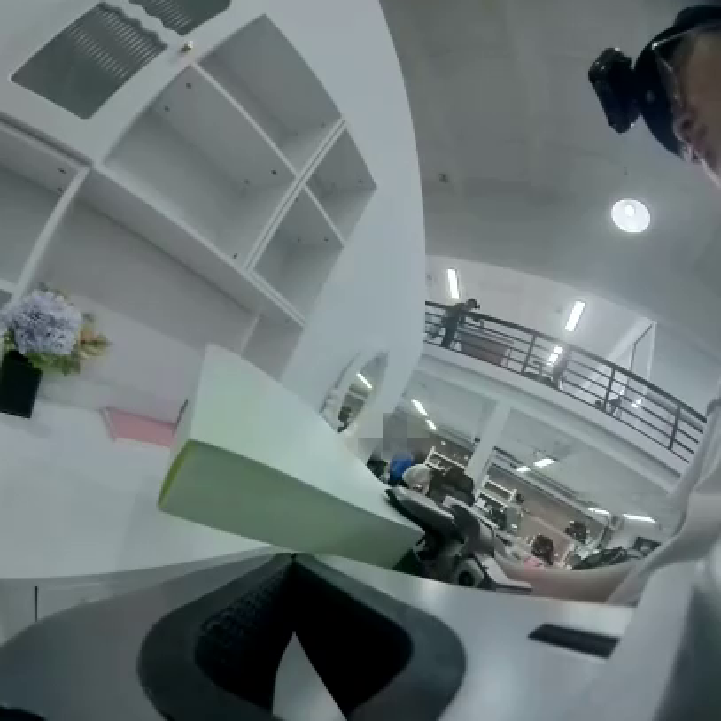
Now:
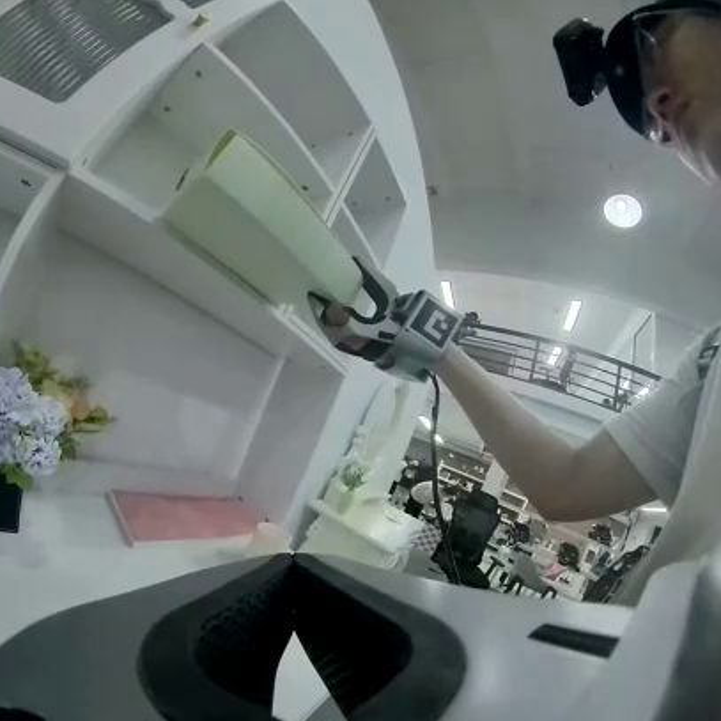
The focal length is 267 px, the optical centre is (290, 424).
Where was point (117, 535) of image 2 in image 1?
[107, 434]
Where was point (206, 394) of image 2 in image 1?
[189, 338]
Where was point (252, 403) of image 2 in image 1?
[229, 351]
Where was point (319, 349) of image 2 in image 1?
[279, 303]
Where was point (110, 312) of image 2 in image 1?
[117, 266]
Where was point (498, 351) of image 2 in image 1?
[493, 341]
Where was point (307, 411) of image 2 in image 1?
[272, 359]
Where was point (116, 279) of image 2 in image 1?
[122, 241]
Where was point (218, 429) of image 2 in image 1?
[198, 370]
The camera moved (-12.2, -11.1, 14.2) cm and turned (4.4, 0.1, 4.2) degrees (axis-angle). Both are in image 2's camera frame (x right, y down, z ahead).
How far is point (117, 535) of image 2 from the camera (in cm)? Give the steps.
Same point in image 1: (107, 434)
Lens distortion: too large to triangulate
Depth ≈ 44.0 cm
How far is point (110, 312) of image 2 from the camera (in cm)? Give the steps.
Same point in image 1: (117, 266)
Lens distortion: too large to triangulate
Depth ≈ 46.4 cm
